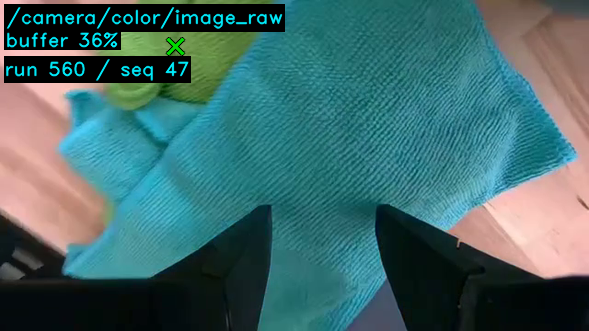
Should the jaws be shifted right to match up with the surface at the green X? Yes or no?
No
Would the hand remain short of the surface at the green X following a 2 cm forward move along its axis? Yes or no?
Yes
